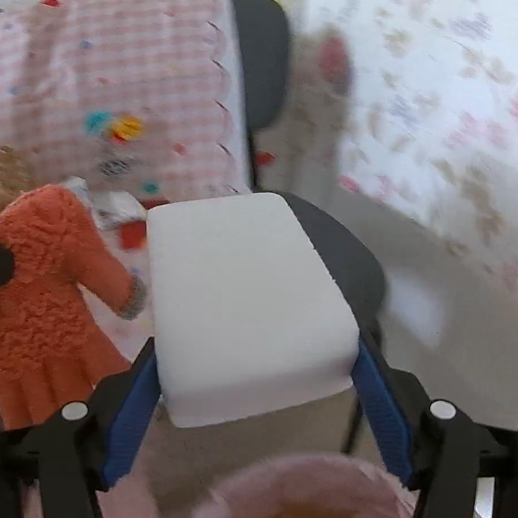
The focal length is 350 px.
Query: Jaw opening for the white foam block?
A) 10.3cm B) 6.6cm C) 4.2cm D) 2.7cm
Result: B
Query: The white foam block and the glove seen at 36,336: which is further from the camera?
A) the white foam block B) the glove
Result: B
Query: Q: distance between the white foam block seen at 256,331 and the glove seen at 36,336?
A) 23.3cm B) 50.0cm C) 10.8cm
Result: C
